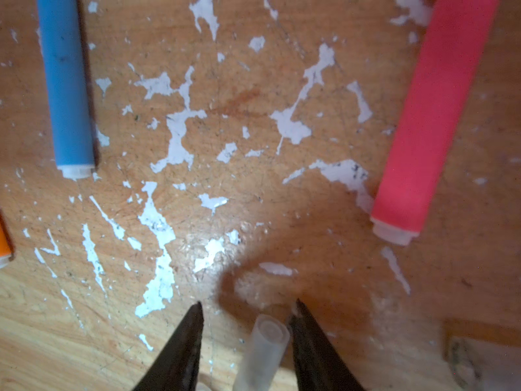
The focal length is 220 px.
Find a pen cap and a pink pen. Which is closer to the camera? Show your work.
Pen cap: pixel (255, 368), depth ≈ 9.5 cm
Pink pen: pixel (459, 26), depth ≈ 6.5 cm
Depths: 6.5 < 9.5
Closer: pink pen
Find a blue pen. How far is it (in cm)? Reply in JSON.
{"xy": [62, 53], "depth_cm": 10.4}
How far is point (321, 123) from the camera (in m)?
0.09
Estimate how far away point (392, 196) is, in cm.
7.4
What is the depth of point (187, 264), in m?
0.11
